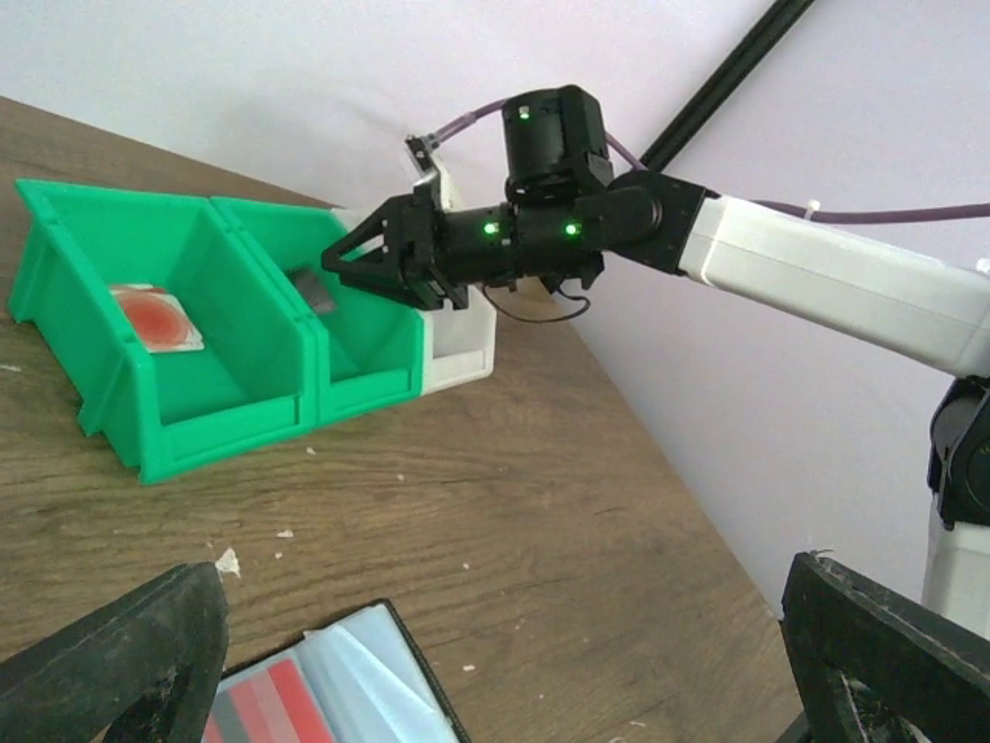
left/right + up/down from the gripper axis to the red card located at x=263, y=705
117 mm left; 198 mm down.
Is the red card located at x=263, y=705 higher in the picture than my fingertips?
No.
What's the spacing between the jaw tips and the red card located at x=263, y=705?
263 mm.
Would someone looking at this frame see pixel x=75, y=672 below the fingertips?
Yes.
